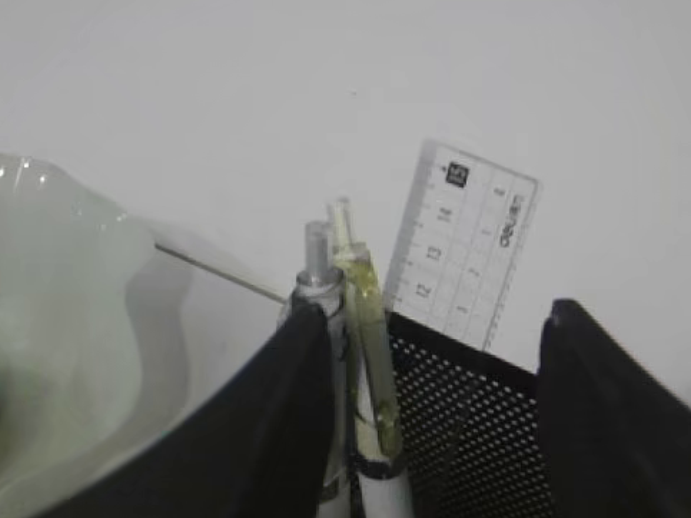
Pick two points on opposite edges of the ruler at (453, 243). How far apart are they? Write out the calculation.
True span ≈ 2.8 cm
Edge pixels: (400, 227), (513, 262)
Span in the image = √((513 - 400)² + (262 - 227)²) = 118 px
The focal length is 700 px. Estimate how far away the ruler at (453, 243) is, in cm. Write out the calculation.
Depth = focal length · true span / span in the image = 700 · 2.8 / 118 = 16.6 cm
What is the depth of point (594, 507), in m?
0.089
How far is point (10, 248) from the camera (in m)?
0.297
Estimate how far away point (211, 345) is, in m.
0.297
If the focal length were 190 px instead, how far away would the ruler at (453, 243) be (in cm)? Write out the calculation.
Depth = focal length · true span / span in the image = 190 · 2.8 / 118 = 4.5 cm
